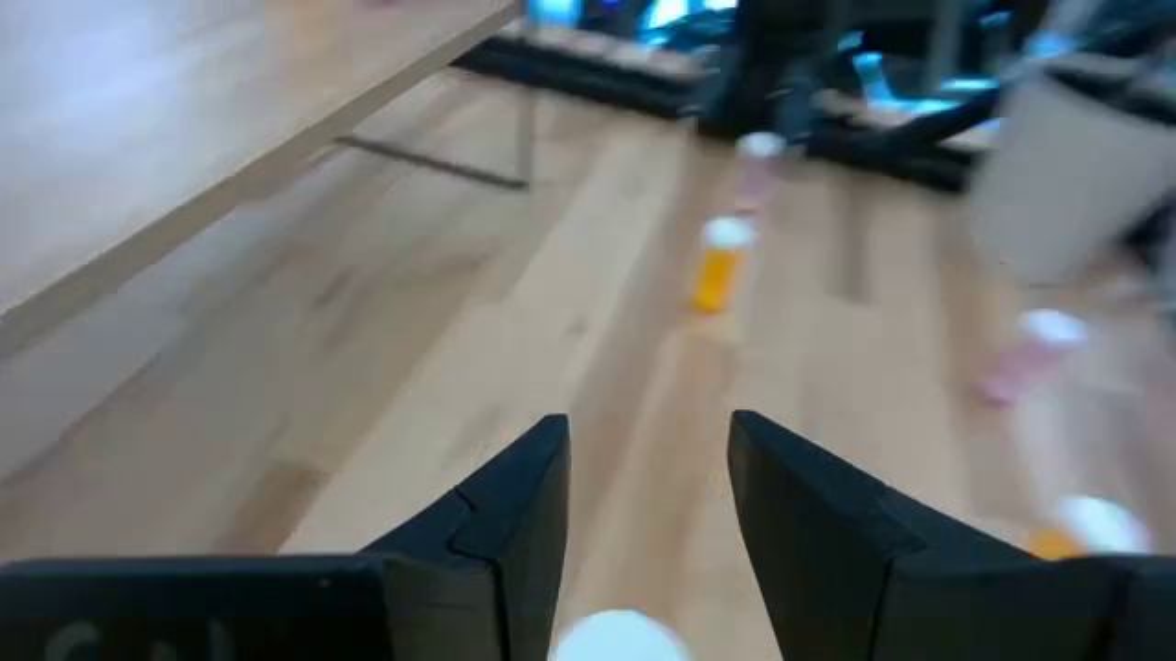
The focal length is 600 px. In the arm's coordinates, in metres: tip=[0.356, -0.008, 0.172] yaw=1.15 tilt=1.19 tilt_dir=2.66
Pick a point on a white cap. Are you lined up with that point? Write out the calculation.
White cap: pixel (614, 634)
Spot straight below the gripper: below the picture
Gap right in the picture ~ 0.012 m
Gap up in the picture ~ 0.009 m
Picture right, in the arm's axes = (cos(yaw), sin(yaw)) = (cos(1.15), sin(1.15)) = (0.408, 0.913)
Picture up, in the arm's axes = (-sin(yaw), cos(yaw)) = (-0.913, 0.408)
Move = gap right * picture right + gap up * picture up = 0.012 * (0.408, 0.913) + 0.009 * (-0.913, 0.408) = (-0.003, 0.015) m
Goal = tip + move = (0.356, -0.008) + (-0.003, 0.015) = (0.353, 0.007) m
Distance to move = sqrt((-0.003)**2 + 0.015**2) = 0.015 m
Lined up (within 0.02 m)? 0.015 < 0.02, so yes
